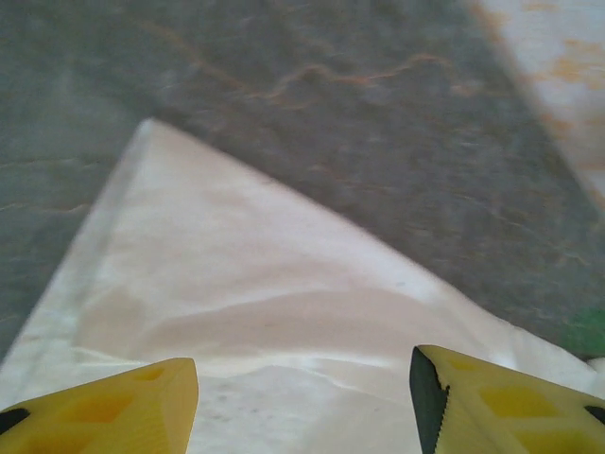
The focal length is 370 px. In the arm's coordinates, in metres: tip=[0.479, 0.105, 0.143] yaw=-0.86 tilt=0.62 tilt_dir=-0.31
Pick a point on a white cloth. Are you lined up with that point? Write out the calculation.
White cloth: pixel (198, 259)
Where the gripper would land if lowered straight down: (181, 264)
Offset right in the picture ≈ 0.009 m
Offset up in the picture ≈ 0.001 m
Picture right, in the arm's axes = (cos(yaw), sin(yaw)) = (cos(-0.86), sin(-0.86)) = (0.652, -0.758)
Picture up, in the arm's axes = (-sin(yaw), cos(yaw)) = (0.758, 0.652)
Move = offset right · picture right + offset up · picture up = 0.009 · (0.652, -0.758) + 0.001 · (0.758, 0.652) = (0.007, -0.006) m
New position = tip + move = (0.479, 0.105) + (0.007, -0.006) = (0.486, 0.099) m
Length of the move = √(0.007² + (-0.006)²) = 0.009 m
Lined up (within 0.02 m)? 0.009 < 0.02, so yes
